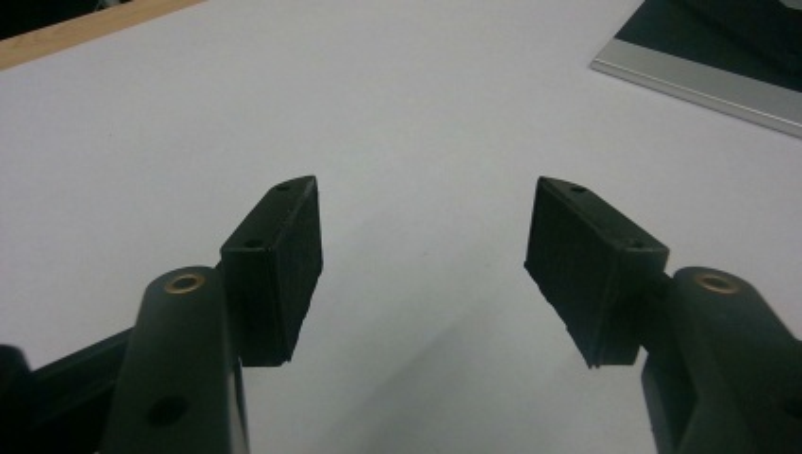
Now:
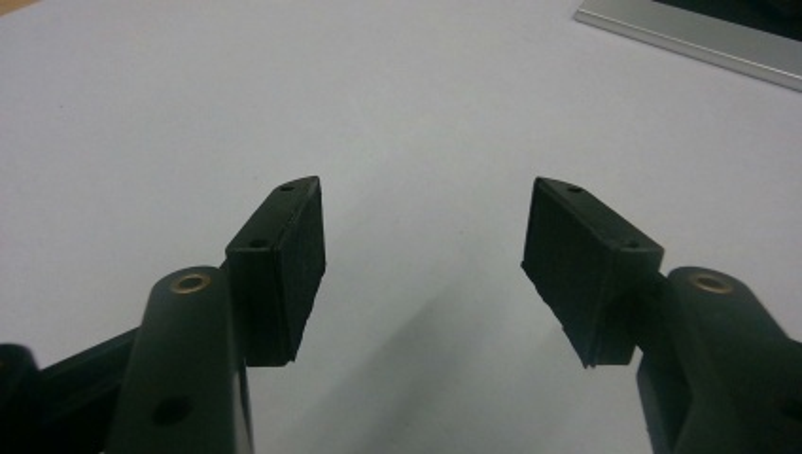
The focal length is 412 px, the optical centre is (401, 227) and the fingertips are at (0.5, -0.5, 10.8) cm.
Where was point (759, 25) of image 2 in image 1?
[767, 78]
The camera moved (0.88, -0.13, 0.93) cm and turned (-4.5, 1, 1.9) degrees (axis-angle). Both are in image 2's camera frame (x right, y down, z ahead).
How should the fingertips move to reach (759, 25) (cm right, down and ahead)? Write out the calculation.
Match in image 1: (767, 78)
Lens distortion: small
Corrected for the turn = (767, 78) rotated by (4.5, -1, -1.9) degrees = (760, 31)
Disparity in y = 31 - 25 = 6 px, too small to triangulate
Depth by eye ≈ 22.3 cm
Right of the camera = (x - centre x) * depth / focal length = (759 - 401) * 22.3 / 412 = 19.4 cm
Down from the camera = (y - centre y) * depth / focal length = (25 - 227) * 22.3 / 412 = -10.9 cm
From the fingertips = (right, down, depth) - fingertips = (19.4, -10.9, 22.3) - (0.5, -0.5, 10.8) = (18.9, -10.4, 11.5) cm
Between the fingers? no
